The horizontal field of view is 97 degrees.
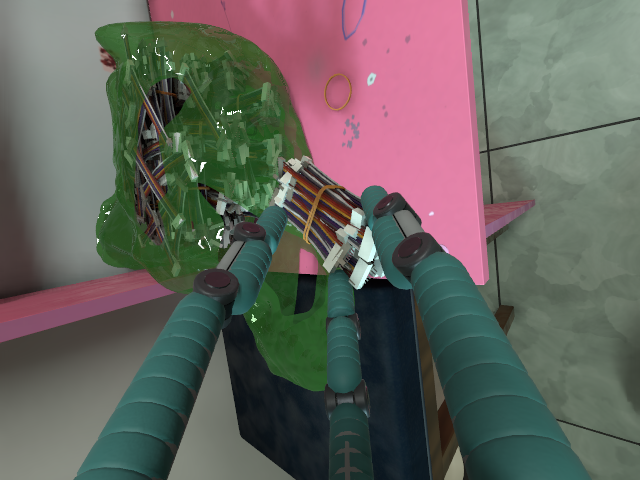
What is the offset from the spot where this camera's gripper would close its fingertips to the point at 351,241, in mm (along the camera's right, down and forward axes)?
(14, -1, 11)

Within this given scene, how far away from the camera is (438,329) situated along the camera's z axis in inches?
2.47

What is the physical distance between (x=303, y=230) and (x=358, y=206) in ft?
0.157

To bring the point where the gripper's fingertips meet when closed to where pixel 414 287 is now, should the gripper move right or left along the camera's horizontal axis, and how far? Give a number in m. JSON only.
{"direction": "right", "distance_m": 0.022}

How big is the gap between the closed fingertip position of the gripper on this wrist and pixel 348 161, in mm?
134

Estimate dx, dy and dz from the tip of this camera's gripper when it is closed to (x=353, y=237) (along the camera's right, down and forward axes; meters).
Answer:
(0.014, -0.003, -0.001)

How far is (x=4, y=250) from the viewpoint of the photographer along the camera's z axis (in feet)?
1.177

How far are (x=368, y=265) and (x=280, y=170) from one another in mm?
104

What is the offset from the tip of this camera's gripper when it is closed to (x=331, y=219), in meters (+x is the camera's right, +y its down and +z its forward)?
(0.002, -0.015, 0.014)

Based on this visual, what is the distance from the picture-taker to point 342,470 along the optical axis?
0.096 metres

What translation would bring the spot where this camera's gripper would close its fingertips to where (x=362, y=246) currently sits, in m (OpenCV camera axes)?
(0.019, 0.002, -0.007)

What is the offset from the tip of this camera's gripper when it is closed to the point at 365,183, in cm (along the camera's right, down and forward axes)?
(3.7, -5.4, 9.8)

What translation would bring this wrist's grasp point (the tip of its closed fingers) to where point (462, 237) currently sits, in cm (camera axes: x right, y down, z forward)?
(10.3, -0.4, 5.0)

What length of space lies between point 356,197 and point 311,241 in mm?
43

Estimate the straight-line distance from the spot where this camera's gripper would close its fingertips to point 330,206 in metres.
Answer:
0.027

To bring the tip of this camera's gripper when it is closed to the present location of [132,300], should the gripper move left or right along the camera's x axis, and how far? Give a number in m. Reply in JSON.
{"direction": "left", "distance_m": 0.202}

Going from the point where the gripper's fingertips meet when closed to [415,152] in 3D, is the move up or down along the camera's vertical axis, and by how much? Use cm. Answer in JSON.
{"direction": "up", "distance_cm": 7.3}

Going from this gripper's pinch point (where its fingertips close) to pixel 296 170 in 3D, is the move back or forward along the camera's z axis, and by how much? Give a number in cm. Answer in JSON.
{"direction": "forward", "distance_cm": 4.2}

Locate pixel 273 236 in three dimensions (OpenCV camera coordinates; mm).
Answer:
(-23, -2, 141)

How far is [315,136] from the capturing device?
0.296 metres
